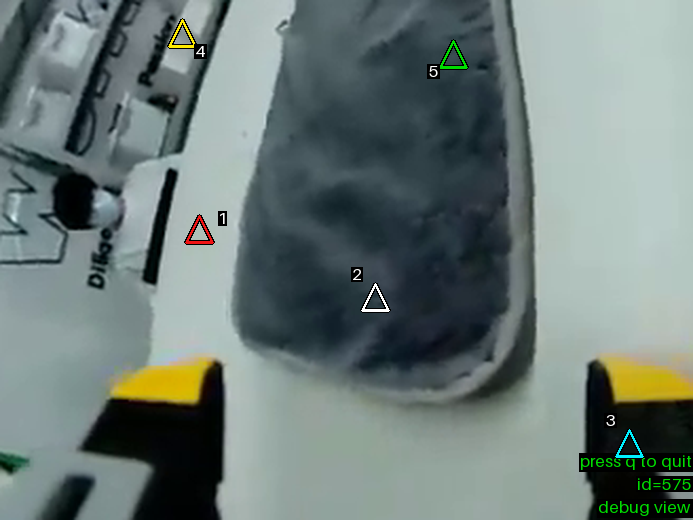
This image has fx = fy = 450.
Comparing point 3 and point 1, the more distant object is point 1.
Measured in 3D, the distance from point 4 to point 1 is 81.4 inches.
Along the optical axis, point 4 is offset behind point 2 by 78.5 inches.
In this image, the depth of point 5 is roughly 8.9 inches.
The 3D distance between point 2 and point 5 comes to 5.6 inches.
